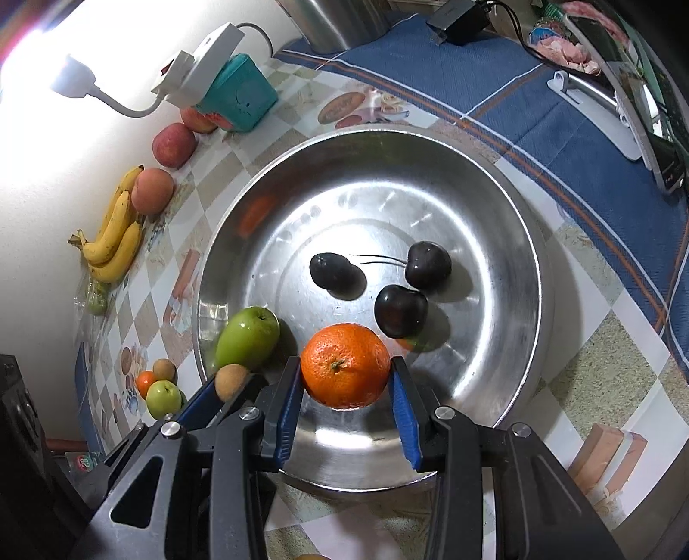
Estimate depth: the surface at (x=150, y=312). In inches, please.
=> 10.9 inches.
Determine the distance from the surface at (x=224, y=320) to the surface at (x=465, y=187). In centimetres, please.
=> 19.7 centimetres.
